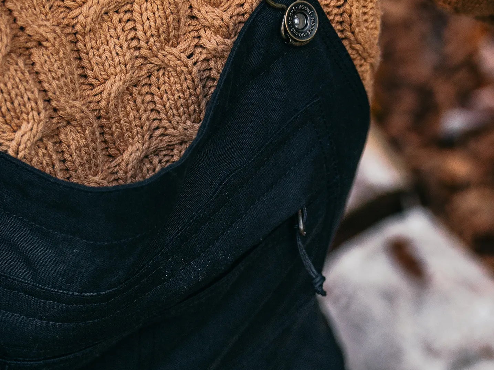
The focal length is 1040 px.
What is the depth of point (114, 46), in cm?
43.2
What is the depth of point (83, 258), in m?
0.429
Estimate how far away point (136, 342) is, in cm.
48.6
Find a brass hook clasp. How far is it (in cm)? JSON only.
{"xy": [297, 8], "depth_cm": 45.6}
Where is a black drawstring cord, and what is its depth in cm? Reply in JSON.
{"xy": [304, 256], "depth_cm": 50.0}
